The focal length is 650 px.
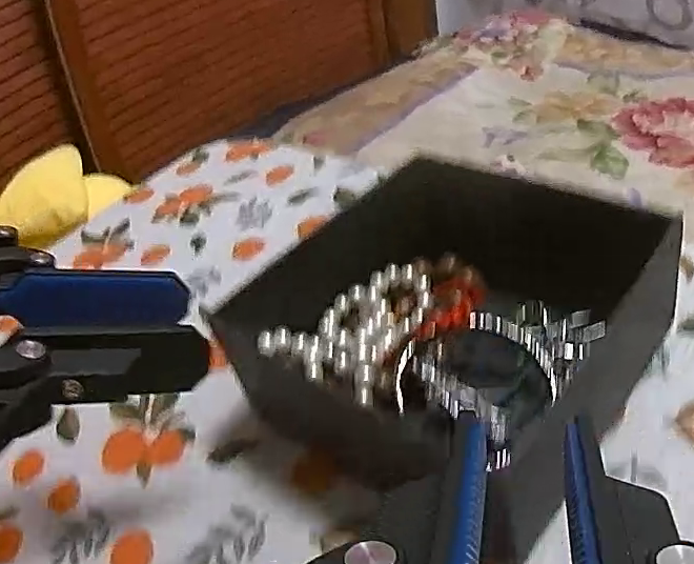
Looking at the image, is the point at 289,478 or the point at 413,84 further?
the point at 413,84

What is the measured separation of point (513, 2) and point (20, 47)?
1.773 m

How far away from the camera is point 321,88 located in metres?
1.288

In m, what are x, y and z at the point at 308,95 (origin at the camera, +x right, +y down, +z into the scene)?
(-0.088, -0.368, 1.265)

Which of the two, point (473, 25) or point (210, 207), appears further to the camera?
point (473, 25)

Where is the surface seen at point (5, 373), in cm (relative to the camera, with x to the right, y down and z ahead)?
(-7.7, 1.9, 12.8)

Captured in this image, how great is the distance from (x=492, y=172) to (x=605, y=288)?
68mm

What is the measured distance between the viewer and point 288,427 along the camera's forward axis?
0.792 feet

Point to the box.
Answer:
(633, 290)

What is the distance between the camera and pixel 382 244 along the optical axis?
0.288 meters

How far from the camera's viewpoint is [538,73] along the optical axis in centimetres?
120.5

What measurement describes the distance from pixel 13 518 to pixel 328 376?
0.164m

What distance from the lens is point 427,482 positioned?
102 mm

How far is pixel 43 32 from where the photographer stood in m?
0.859

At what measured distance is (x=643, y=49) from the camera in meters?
1.213

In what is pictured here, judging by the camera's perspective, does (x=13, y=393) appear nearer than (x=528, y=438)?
Yes

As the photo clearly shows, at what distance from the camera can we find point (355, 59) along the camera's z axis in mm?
1335

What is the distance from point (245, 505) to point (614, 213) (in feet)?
0.585
